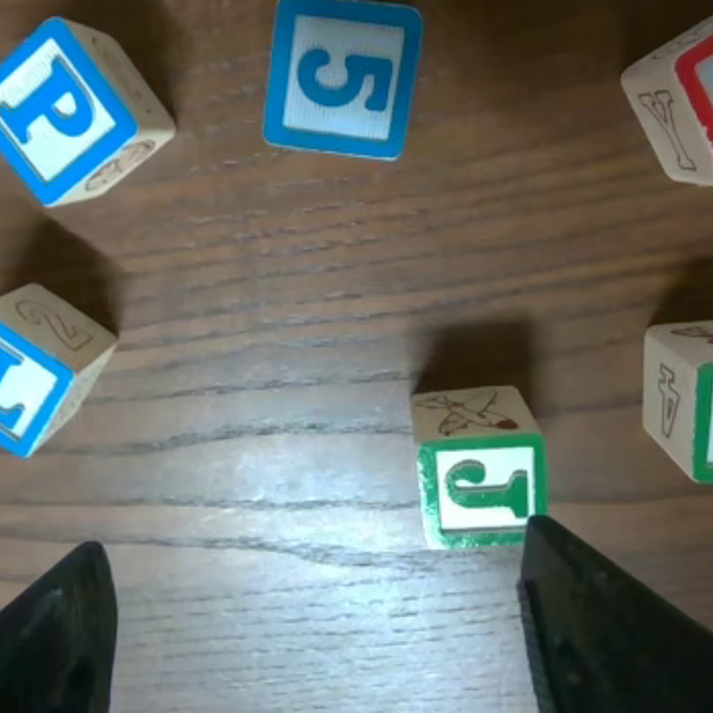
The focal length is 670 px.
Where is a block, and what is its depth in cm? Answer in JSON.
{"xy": [348, 41], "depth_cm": 13.4}
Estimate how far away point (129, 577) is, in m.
0.216
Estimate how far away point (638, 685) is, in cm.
6.4
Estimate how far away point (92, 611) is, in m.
0.088
